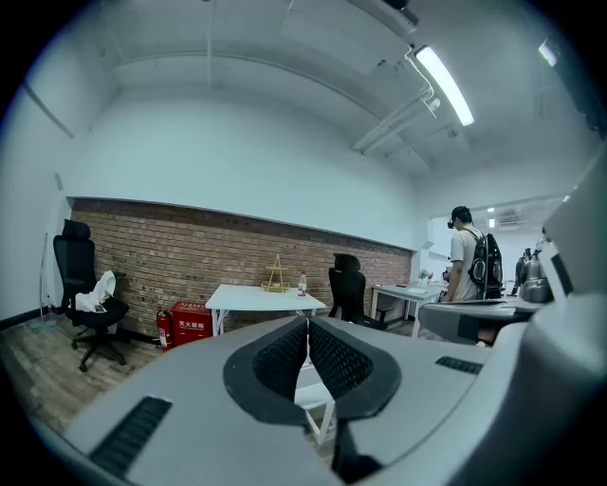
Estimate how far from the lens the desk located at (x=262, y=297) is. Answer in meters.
roughly 1.038 m
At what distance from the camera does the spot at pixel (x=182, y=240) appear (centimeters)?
roughly 111.6 cm
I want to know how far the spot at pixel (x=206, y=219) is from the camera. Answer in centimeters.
roughly 121.8 cm
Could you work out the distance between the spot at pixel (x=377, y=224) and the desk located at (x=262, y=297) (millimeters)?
roughly 1794 mm
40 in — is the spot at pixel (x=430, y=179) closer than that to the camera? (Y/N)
N
